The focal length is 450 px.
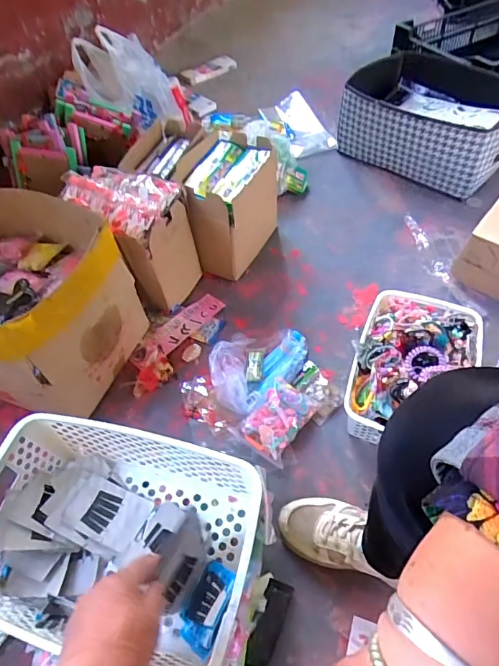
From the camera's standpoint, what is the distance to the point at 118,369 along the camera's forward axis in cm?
88.9

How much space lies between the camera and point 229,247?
99.7cm

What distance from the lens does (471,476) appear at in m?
0.224

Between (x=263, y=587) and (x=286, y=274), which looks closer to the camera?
(x=263, y=587)

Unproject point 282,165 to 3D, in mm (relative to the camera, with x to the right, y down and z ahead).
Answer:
(91, -457, 1223)

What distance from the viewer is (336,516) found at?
2.169 ft

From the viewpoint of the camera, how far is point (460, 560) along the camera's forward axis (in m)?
0.206

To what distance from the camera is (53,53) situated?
155.6 cm

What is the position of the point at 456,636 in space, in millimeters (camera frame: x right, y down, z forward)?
(87, 127, 188)

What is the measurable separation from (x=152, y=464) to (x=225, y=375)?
0.302 m

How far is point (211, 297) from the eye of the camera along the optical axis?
1023mm

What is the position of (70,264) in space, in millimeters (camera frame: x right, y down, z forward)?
(-349, -134, 874)

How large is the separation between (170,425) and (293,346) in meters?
0.284

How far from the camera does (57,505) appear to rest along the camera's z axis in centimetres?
50.6

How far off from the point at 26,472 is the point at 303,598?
1.375 feet

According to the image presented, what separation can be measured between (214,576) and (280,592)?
9.47 inches

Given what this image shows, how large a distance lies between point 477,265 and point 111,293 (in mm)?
733

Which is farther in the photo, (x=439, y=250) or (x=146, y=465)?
(x=439, y=250)

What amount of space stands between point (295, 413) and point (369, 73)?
1.046m

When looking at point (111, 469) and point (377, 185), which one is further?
point (377, 185)

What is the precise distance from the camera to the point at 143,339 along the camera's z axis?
95.7 centimetres

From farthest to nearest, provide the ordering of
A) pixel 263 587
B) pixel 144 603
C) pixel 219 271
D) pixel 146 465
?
pixel 219 271
pixel 263 587
pixel 146 465
pixel 144 603

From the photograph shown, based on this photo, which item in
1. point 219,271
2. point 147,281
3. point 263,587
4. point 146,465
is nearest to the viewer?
point 146,465
